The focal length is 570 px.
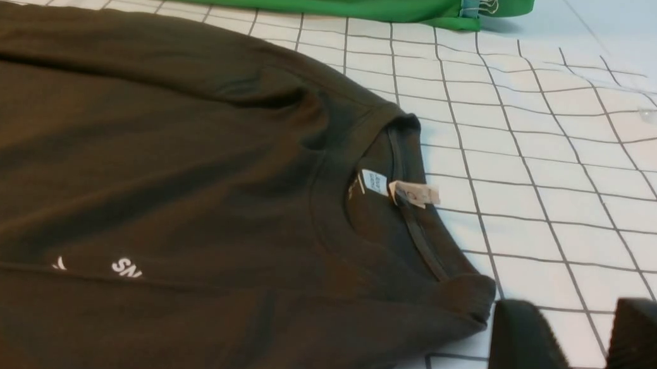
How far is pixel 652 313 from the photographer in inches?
3.72

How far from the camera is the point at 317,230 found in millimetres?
350

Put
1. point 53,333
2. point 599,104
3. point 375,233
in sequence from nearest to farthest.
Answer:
1. point 53,333
2. point 375,233
3. point 599,104

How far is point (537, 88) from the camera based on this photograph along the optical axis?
1.812ft

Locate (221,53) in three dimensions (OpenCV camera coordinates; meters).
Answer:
(-0.094, -0.115, 0.514)

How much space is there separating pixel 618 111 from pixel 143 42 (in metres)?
0.429

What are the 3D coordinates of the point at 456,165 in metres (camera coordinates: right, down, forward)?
(0.097, -0.014, 0.430)

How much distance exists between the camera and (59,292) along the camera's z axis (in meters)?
0.293

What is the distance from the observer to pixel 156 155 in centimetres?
39.3

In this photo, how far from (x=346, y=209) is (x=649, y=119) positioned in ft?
1.046

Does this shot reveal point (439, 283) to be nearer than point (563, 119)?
Yes

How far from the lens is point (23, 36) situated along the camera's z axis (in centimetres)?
49.2

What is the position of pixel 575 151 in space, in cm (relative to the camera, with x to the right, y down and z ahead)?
(20.5, -2.8, 46.6)

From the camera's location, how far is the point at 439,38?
621mm

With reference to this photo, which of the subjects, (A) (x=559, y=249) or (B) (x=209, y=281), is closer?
(B) (x=209, y=281)

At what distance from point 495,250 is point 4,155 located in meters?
0.314

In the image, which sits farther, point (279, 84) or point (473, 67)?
point (473, 67)

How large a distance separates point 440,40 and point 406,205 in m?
0.307

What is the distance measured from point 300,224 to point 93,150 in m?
0.150

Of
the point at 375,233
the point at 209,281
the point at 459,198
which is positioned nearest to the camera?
the point at 209,281

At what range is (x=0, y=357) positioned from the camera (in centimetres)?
26.1

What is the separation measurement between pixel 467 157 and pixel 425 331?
0.199 meters

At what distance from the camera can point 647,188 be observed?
1.414 ft
